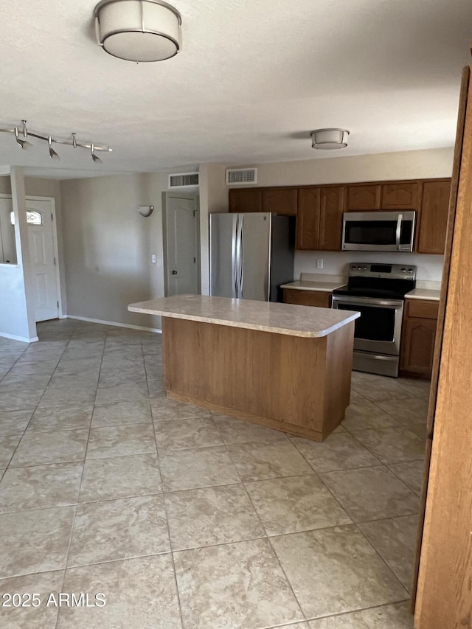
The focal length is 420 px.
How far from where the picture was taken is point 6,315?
6.07m

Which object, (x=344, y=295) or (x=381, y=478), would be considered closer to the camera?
(x=381, y=478)

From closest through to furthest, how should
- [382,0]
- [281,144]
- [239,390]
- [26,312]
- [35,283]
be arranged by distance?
1. [382,0]
2. [239,390]
3. [281,144]
4. [26,312]
5. [35,283]

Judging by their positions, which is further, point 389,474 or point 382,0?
point 389,474

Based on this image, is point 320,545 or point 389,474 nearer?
point 320,545

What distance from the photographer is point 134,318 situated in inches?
261

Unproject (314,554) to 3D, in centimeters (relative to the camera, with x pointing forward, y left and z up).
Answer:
(202, -38, -115)

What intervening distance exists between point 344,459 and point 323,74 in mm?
2357

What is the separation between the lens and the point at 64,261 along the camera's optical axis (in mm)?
7285

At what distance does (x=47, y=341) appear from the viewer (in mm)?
5867

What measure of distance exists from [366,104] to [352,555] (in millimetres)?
2654

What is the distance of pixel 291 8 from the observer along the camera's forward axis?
157cm

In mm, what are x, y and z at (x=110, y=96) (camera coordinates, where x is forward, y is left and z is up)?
(2566, 767, 1331)

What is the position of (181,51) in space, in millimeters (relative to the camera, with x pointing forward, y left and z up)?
(1924, 251, 1200)

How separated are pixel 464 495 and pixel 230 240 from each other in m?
4.02

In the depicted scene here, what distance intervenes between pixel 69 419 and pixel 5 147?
2791 millimetres

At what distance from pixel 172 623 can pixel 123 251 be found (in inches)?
219

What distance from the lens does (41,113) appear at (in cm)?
292

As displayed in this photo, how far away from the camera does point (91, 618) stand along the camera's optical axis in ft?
5.49

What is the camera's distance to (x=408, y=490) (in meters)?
2.53

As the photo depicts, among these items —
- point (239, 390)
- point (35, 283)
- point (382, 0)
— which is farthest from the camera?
point (35, 283)

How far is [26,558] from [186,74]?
2.52 metres

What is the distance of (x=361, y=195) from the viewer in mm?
4656
